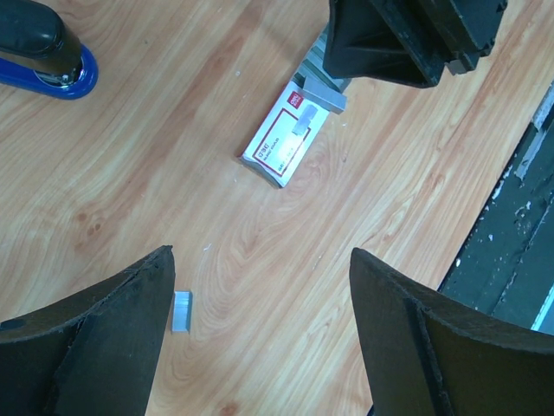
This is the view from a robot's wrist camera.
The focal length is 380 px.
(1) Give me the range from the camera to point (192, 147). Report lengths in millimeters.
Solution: About 260 millimeters from the camera.
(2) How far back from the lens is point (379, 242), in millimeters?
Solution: It's roughly 317 millimeters from the lens.
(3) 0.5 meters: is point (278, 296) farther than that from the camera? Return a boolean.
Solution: false
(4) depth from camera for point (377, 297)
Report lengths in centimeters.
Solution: Estimated at 11.4 centimeters.
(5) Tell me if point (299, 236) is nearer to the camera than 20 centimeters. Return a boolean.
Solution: false
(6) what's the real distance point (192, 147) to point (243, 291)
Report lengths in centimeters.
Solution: It's about 11.1 centimeters.
